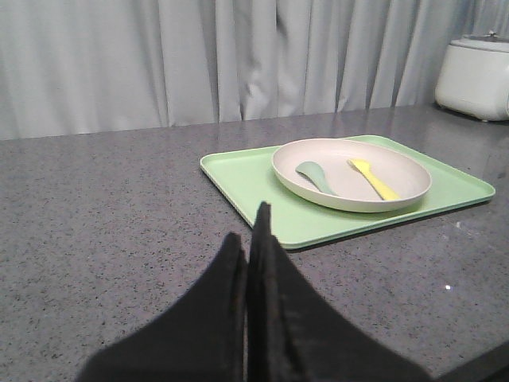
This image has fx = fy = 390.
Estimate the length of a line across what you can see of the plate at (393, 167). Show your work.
True size ≈ 21.1 cm
Edges: (272, 162), (429, 188)
Size in pixels = sqrt((429 - 272)^2 + (188 - 162)^2) = 159 px
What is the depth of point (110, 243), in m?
0.419
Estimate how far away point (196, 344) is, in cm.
6.2
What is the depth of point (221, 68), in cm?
79.1
